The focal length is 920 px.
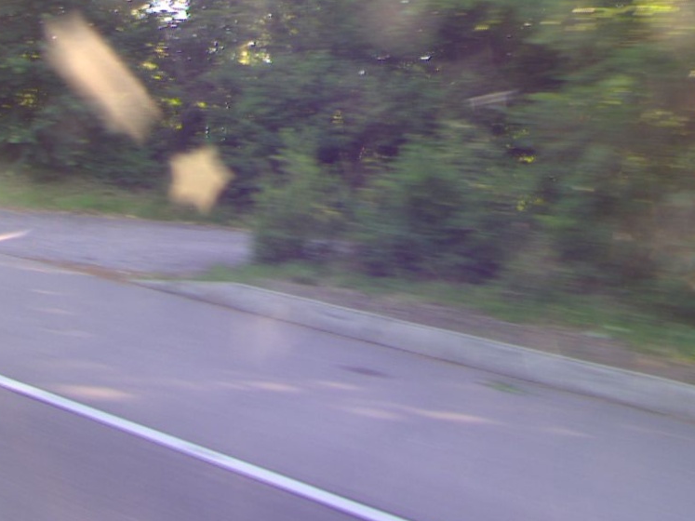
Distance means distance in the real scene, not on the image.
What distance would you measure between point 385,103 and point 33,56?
907 centimetres

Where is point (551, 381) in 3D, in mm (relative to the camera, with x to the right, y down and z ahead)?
(1962, 1114, 9098)

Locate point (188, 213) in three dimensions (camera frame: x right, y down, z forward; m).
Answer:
(-3.43, -0.97, 19.57)

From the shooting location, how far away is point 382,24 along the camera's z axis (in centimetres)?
2224

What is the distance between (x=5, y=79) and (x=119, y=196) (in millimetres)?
3966

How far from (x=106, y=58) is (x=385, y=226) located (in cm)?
1242

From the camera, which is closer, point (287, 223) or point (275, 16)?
point (287, 223)

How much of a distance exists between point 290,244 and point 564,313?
3.87 meters

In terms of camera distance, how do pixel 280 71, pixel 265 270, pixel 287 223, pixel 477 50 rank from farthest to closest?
pixel 477 50, pixel 280 71, pixel 287 223, pixel 265 270

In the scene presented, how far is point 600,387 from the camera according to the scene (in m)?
8.85

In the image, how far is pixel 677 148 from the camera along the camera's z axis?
12368 millimetres

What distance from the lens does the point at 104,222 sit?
17.9m

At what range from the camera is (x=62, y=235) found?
1570 centimetres

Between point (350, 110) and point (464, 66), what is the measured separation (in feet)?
11.7

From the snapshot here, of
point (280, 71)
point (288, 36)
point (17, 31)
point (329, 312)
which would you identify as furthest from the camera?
point (288, 36)

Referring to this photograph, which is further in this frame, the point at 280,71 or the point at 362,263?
the point at 280,71

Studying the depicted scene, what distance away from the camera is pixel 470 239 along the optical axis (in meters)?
12.4

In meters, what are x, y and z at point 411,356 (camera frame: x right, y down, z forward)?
(0.65, 0.95, 9.68)

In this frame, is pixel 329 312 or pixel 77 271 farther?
pixel 77 271

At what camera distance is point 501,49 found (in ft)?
69.5

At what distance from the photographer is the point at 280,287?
37.7ft

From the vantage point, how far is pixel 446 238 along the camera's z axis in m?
12.3

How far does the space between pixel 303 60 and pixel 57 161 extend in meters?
6.38
